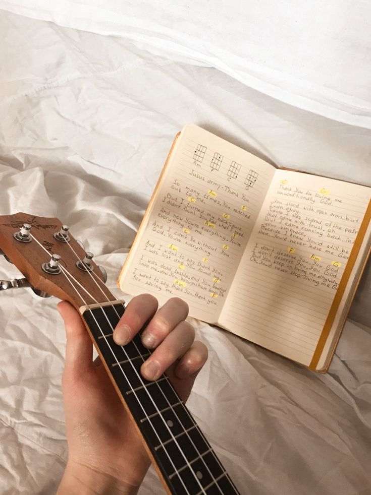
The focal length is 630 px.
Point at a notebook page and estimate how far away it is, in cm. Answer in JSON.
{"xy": [197, 223], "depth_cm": 70.5}
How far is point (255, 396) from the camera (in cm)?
61.8
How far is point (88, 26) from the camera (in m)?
0.703
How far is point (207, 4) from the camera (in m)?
0.645
